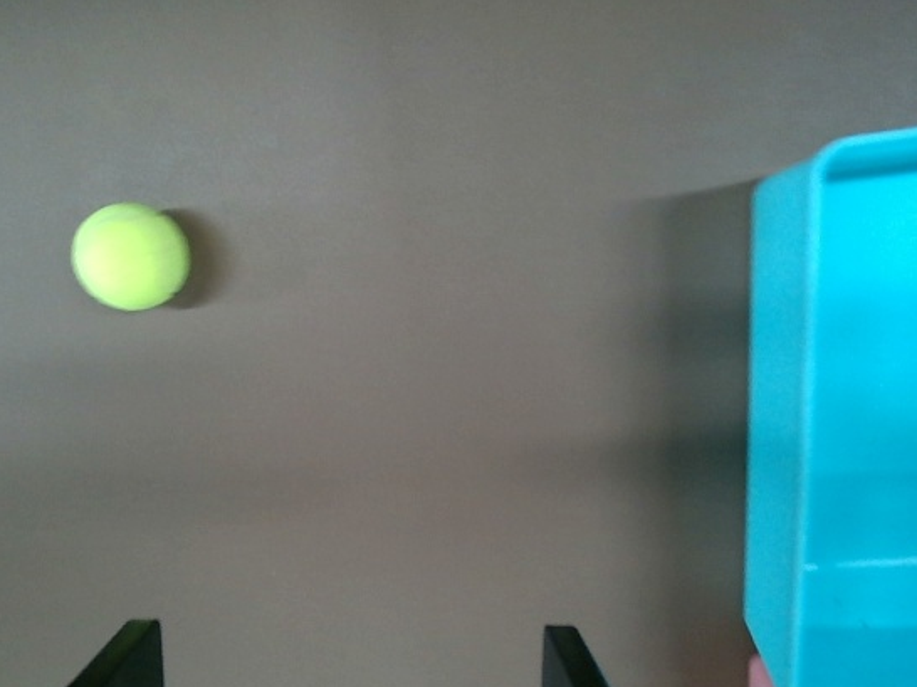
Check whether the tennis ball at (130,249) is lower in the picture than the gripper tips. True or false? False.
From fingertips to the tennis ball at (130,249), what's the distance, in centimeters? 30.9 centimeters away.
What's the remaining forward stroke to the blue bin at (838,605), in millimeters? About 260 millimeters.
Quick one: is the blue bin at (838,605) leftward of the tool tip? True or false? false
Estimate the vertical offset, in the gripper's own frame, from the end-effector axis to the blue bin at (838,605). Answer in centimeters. The gripper should go 11.0 centimeters down.
